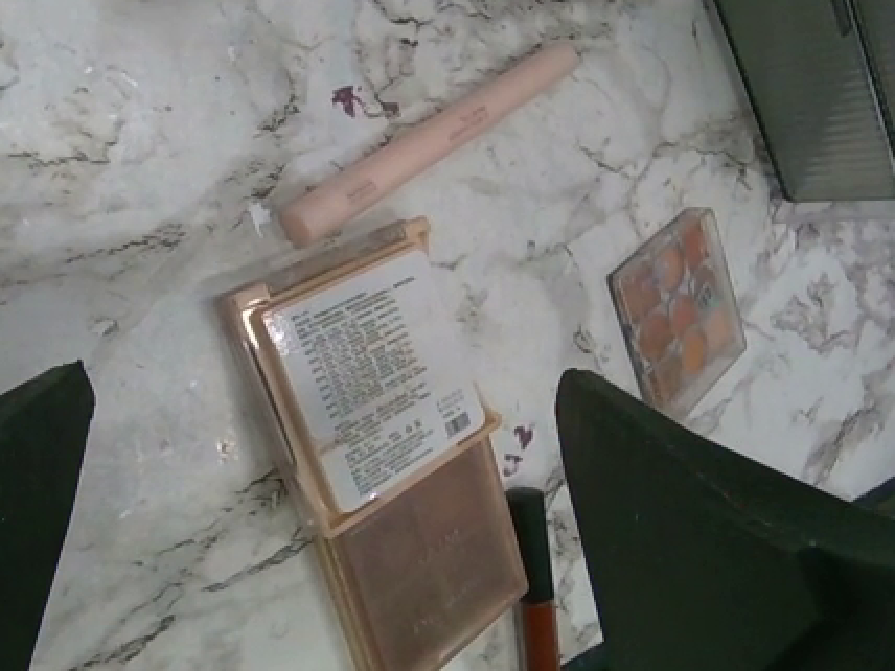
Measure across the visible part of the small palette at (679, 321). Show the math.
True size ≈ 7.3 cm
Edge pixels: (657, 234), (699, 398)
Size in pixels = √((699 - 657)² + (398 - 234)²) = 169 px
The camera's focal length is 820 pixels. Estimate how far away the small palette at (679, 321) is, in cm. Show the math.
Distance from the camera = focal length × true size / size in pixels = 820 × 7.3 / 169 = 35.4 cm
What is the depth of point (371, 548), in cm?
24.1
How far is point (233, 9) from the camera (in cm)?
21.9
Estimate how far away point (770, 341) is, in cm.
40.3
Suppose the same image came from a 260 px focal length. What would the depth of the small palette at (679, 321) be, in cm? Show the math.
Distance from the camera = focal length × true size / size in pixels = 260 × 7.3 / 169 = 11.2 cm
